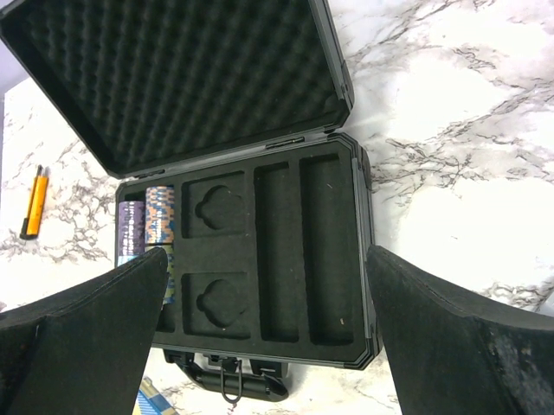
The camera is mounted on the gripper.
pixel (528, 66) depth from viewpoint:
0.29 metres
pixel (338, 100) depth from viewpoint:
0.31 metres
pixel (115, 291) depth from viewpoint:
0.10 metres
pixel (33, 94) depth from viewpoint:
0.70 metres
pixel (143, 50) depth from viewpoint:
0.34 metres
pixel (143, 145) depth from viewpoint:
0.43 metres
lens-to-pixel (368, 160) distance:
0.33 metres
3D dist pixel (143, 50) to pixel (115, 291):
0.32 metres
